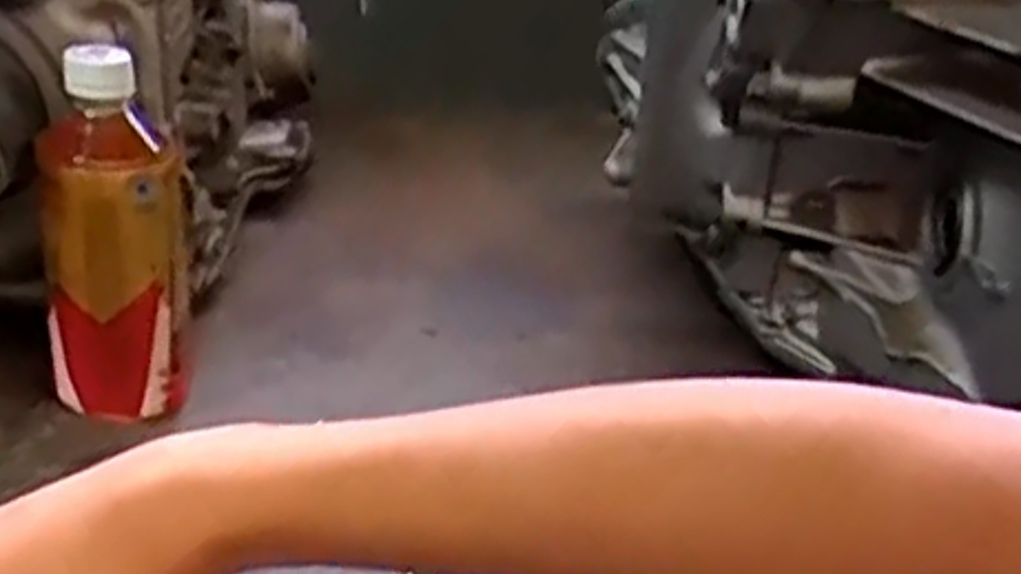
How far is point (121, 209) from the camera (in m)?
0.626
